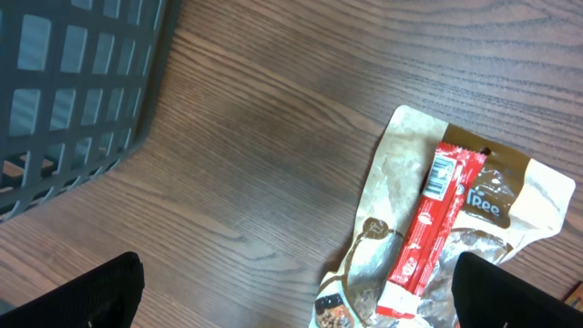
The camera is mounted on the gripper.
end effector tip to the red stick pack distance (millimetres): 175
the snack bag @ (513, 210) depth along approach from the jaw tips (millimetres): 120
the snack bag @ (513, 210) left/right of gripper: right
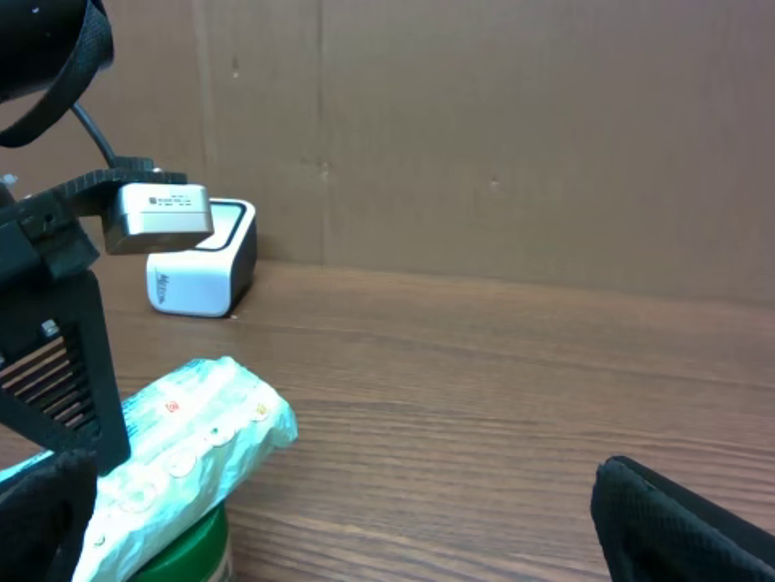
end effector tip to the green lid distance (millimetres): 129
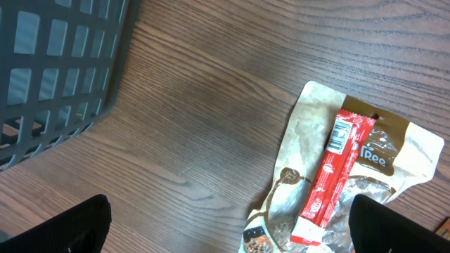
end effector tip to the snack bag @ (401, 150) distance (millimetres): 223
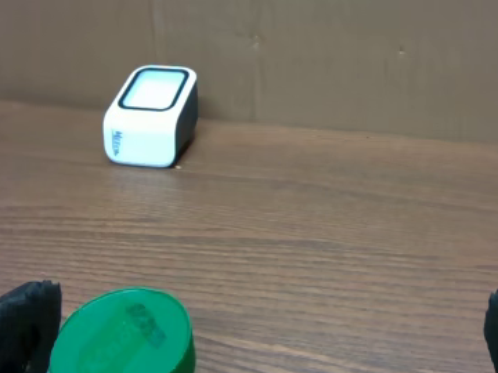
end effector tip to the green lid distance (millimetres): 143
